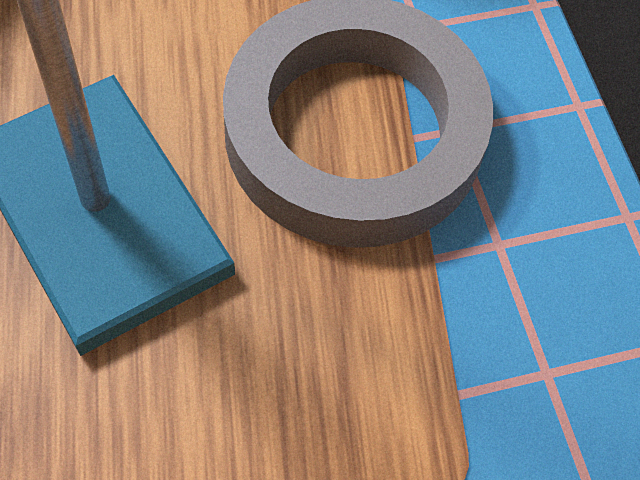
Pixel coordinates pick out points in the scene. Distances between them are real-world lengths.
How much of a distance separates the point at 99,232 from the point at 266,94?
0.296 feet

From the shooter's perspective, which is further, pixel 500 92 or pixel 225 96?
pixel 500 92

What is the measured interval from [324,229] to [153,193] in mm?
71

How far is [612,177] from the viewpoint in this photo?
1.499 feet

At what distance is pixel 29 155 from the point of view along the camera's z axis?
429 mm

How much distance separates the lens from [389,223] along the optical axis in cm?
41.8

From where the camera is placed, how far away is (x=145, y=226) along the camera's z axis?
0.42 m

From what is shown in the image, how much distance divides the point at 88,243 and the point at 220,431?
0.297 feet

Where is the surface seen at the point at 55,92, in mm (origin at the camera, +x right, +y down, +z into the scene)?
(-87, -49, 346)

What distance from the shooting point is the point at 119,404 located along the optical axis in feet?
1.31

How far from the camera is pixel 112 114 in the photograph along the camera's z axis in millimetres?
440

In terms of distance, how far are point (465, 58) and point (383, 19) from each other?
0.132 feet

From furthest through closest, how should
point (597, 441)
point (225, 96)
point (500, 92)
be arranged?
point (500, 92) → point (225, 96) → point (597, 441)

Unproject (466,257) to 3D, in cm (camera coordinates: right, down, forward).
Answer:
(6.1, 0.7, 43.5)

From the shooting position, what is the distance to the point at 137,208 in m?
0.42

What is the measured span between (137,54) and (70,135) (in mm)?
115

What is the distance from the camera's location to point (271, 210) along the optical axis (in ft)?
1.42

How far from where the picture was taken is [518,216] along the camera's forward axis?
44.6cm

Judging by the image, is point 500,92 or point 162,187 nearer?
point 162,187

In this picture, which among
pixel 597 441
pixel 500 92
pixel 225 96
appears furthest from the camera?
pixel 500 92

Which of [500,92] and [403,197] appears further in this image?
[500,92]

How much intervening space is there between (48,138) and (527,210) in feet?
0.67

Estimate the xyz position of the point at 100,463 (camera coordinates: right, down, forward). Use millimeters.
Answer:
(-81, 83, 388)
